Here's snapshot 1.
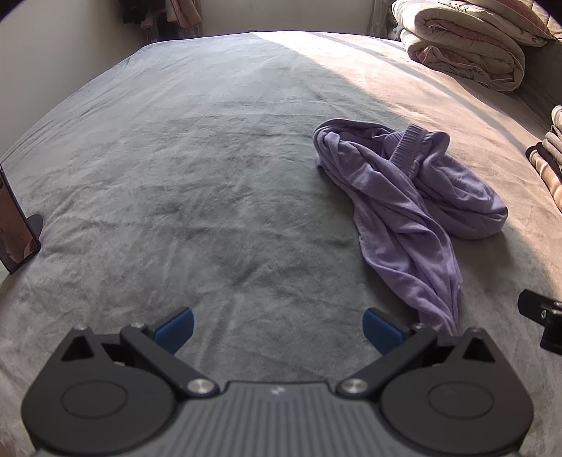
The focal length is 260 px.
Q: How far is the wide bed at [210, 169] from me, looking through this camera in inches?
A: Around 11.6 inches
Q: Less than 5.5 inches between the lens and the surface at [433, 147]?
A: No
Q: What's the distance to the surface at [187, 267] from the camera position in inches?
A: Around 8.5 inches
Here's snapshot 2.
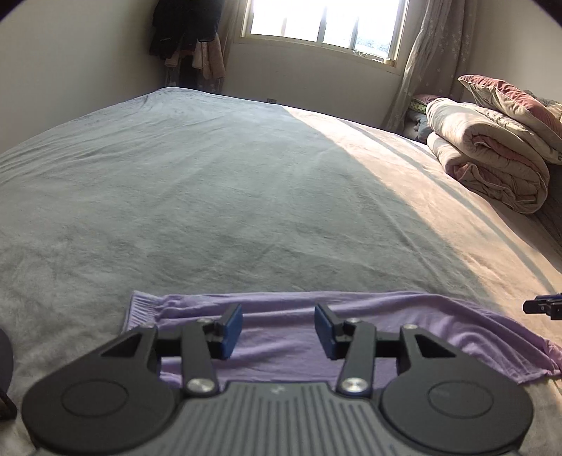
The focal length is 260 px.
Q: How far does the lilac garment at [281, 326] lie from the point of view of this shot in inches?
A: Around 8.7 inches
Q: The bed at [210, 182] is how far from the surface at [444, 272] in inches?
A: Around 15.2 inches
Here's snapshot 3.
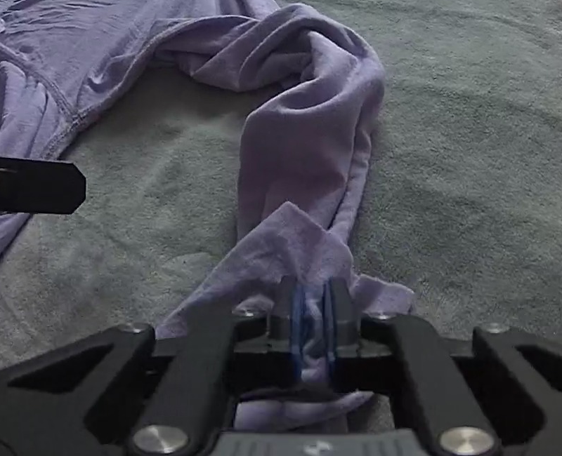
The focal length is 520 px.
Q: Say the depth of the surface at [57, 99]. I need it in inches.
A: Around 11.1 inches
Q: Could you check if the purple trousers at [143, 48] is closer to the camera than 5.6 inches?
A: No
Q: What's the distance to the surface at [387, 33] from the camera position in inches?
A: Around 9.8 inches
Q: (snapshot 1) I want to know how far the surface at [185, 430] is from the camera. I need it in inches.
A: Around 1.6 inches
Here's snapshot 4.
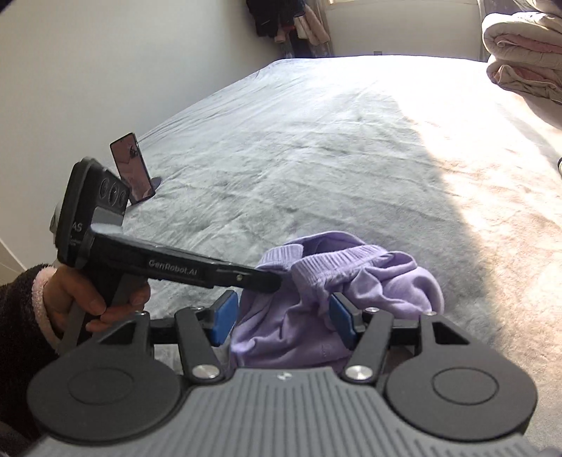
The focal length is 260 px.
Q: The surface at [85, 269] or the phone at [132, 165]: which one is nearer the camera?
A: The surface at [85, 269]
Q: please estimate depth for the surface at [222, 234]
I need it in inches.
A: Around 14.4 inches
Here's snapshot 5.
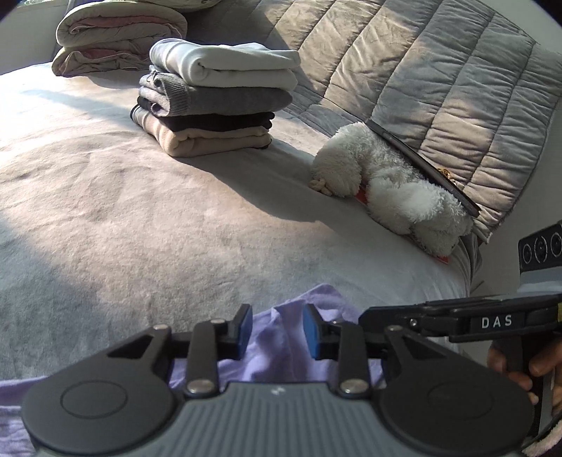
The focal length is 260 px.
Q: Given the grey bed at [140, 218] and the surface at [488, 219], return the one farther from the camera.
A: The surface at [488, 219]
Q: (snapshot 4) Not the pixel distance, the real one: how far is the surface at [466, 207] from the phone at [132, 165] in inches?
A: Around 25.8 inches
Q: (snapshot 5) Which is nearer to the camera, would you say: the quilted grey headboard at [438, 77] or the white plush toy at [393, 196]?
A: The white plush toy
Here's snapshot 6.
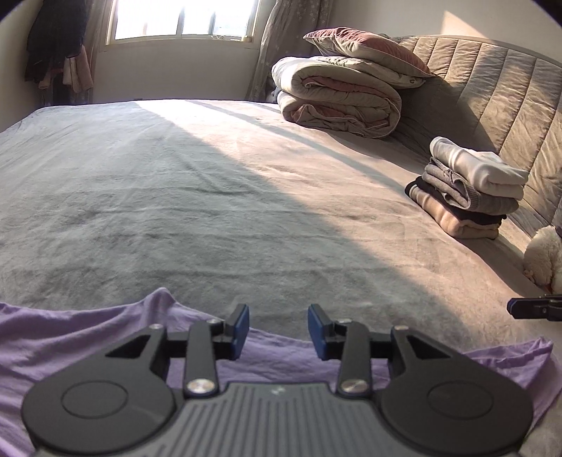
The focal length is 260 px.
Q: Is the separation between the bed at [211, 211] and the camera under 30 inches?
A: Yes
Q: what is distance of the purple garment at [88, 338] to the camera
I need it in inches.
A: Around 6.0 inches
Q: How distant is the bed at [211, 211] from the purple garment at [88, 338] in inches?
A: Around 8.7 inches
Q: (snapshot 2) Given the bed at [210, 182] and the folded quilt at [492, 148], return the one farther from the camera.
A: The folded quilt
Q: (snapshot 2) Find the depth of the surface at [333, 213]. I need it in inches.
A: Around 15.6 inches
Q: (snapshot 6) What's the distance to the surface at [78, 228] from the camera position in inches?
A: Around 10.0 inches
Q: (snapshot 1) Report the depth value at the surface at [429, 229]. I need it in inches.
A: Around 8.1 inches
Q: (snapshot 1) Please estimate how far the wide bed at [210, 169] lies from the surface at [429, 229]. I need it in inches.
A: Around 9.6 inches
